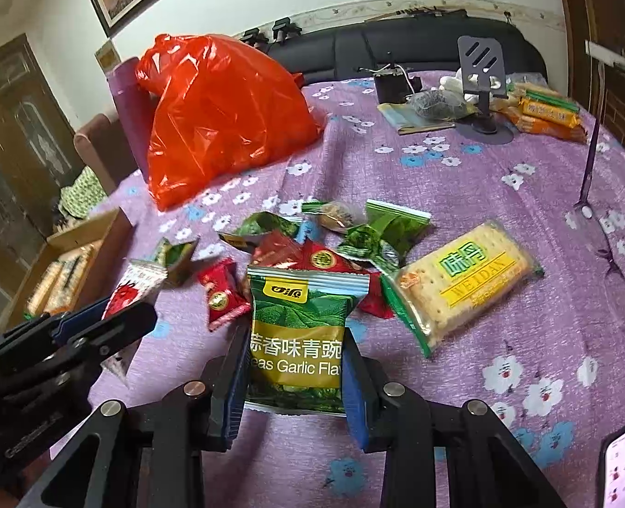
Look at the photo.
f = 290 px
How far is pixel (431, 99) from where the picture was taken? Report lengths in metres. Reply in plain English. From the lens, pixel (431, 99) is about 0.31 m away.
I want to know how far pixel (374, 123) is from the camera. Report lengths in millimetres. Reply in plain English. Seen from the camera, pixel (374, 123) lies at a depth of 368 mm.
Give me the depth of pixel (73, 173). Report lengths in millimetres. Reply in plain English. Pixel (73, 173) lies at roughly 2292 mm from the camera.
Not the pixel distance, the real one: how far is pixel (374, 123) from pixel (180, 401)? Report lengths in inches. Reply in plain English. As the crow flies, pixel (374, 123) to pixel (180, 401) is 16 in.
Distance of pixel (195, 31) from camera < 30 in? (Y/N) N
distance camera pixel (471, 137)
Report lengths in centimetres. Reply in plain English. The depth of pixel (471, 137) is 29 cm.
